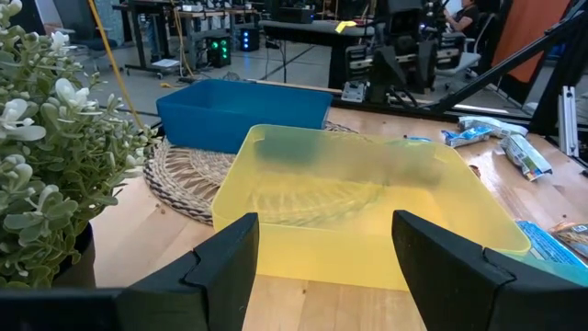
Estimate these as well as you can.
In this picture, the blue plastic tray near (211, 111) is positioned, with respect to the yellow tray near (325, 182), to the left.
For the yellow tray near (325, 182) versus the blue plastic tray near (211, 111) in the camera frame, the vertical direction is down.
